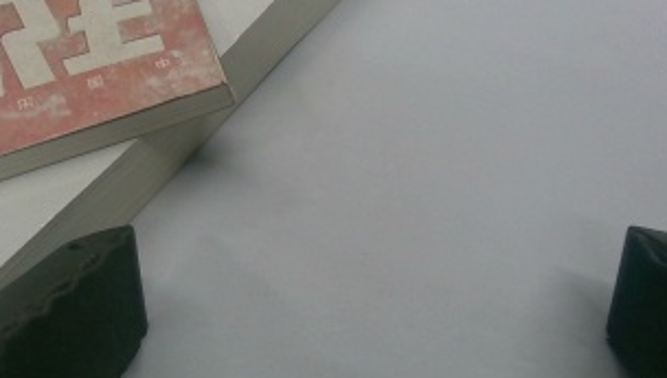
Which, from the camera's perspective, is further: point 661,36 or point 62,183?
point 661,36

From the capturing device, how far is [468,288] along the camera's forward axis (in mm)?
99

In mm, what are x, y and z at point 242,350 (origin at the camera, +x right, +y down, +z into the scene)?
(-18, 32, 92)

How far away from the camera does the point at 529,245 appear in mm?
104

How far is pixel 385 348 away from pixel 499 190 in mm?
46

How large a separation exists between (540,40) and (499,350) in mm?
87

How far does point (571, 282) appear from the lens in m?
0.100

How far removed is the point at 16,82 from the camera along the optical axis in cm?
9.3

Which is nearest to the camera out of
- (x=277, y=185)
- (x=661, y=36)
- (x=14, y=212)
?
(x=14, y=212)

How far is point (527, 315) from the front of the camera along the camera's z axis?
0.096m

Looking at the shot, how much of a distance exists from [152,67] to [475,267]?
0.078 meters

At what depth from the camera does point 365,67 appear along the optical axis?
5.06 inches

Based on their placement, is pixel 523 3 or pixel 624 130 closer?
pixel 624 130

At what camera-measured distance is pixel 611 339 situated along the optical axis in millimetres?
91

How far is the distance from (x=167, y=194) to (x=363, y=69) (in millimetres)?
59

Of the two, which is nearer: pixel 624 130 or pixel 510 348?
pixel 510 348

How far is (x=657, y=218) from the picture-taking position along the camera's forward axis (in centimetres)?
10.8

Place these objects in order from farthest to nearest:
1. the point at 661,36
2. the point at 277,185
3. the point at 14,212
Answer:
the point at 661,36, the point at 277,185, the point at 14,212

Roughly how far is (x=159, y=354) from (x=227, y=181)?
4.0cm

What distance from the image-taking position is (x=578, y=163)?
114 millimetres

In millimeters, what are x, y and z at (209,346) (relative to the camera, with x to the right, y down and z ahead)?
(-24, 31, 93)

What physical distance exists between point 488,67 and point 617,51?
37 millimetres

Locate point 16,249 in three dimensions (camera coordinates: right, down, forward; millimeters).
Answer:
(-55, 11, 82)
